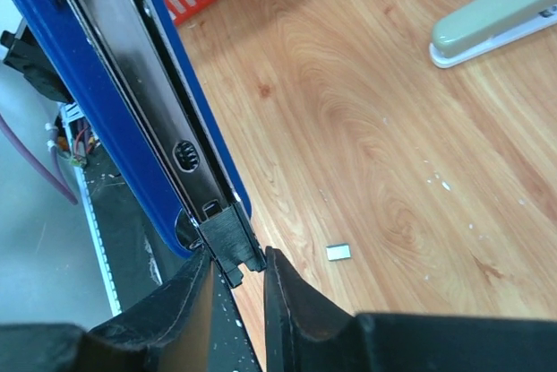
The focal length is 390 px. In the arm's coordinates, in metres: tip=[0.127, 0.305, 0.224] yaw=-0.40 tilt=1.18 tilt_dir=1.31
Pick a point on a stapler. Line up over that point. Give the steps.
Stapler: at (494, 21)
Spot straight below the gripper: (312, 292)
Error right in the image ~ 0.162 m
Error up in the image ~ 0.199 m
Image right, in the arm's axes = (cos(yaw), sin(yaw)) = (cos(-0.40), sin(-0.40)) = (0.921, -0.389)
Image up, in the arm's axes = (-sin(yaw), cos(yaw)) = (0.389, 0.921)
Move = error right * image right + error up * image up = 0.162 * (0.921, -0.389) + 0.199 * (0.389, 0.921) = (0.227, 0.120) m
Goal = tip + move = (0.127, 0.305) + (0.227, 0.120) = (0.354, 0.425) m
Length of the move = sqrt(0.227**2 + 0.120**2) = 0.257 m
Lined up already (within 0.02 m)? 0.257 >= 0.02, so no
